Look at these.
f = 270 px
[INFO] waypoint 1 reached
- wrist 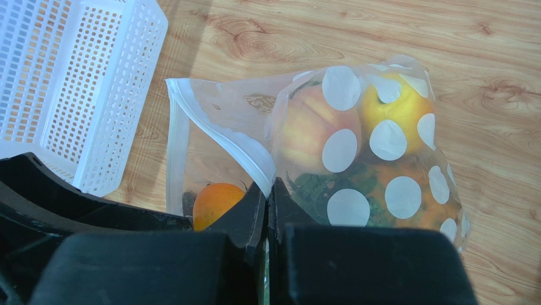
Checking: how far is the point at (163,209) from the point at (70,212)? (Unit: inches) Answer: ~9.1 in
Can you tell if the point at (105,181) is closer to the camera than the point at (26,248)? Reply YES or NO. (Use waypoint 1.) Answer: NO
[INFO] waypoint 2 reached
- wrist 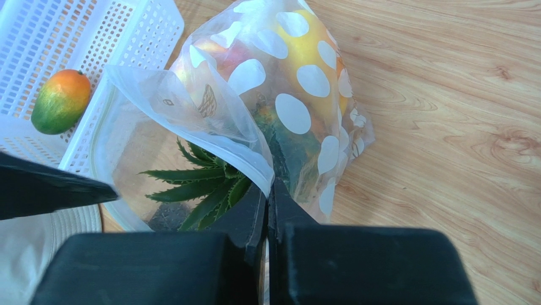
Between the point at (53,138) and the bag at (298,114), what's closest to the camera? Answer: the bag at (298,114)
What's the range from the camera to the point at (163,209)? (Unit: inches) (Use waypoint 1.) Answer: ~15.7 in
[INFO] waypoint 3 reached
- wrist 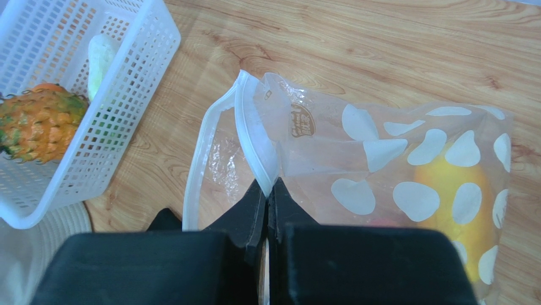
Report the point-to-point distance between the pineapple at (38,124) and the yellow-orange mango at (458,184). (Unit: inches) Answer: ~18.5 in
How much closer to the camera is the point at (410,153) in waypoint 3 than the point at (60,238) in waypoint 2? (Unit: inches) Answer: 3.7 in
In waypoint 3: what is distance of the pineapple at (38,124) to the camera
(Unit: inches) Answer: ~12.9 in
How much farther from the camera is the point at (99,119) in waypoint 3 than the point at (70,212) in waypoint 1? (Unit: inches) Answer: 6.2 in
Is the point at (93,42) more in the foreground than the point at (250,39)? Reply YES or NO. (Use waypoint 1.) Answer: NO
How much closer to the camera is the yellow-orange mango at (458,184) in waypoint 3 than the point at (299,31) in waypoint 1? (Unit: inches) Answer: 3.6 in
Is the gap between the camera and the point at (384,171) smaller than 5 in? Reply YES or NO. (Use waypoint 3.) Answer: NO
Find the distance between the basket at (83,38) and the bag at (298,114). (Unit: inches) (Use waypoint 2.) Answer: ~19.1 in
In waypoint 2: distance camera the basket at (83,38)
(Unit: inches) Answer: ~18.6 in
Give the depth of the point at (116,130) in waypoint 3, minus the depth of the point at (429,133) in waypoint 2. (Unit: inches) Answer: 3.5 in
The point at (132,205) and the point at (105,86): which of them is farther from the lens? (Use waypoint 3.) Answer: the point at (132,205)
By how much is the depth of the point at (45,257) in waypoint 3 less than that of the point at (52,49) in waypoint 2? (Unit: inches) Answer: 3.6 in
